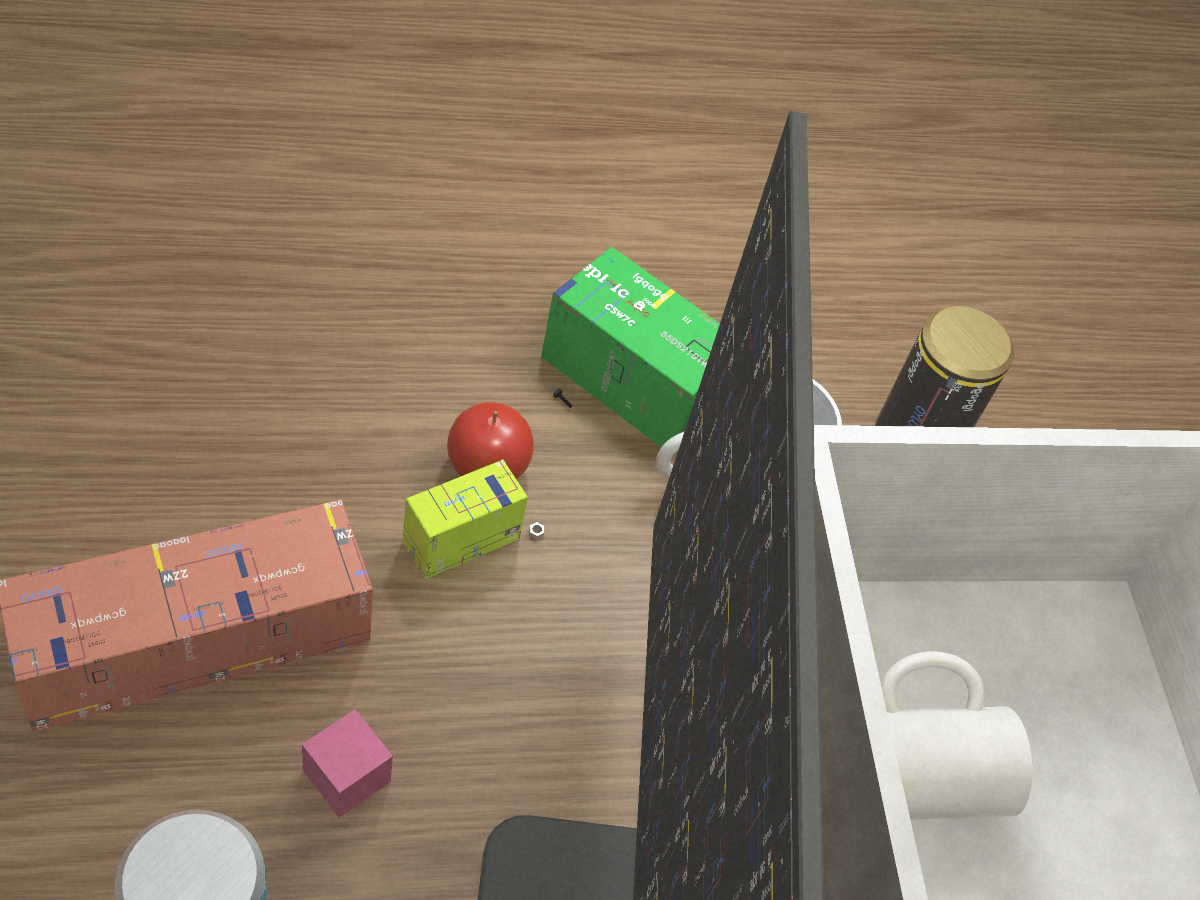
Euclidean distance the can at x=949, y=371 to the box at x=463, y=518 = 34.8 centimetres
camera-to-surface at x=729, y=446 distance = 70.9 centimetres
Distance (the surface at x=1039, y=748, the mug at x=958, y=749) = 11.5 centimetres
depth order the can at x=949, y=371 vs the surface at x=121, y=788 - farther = the can at x=949, y=371
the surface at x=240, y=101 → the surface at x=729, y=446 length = 70.7 centimetres
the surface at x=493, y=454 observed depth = 101.3 centimetres
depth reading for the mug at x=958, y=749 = 90.9 centimetres
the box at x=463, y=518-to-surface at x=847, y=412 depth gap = 17.2 centimetres
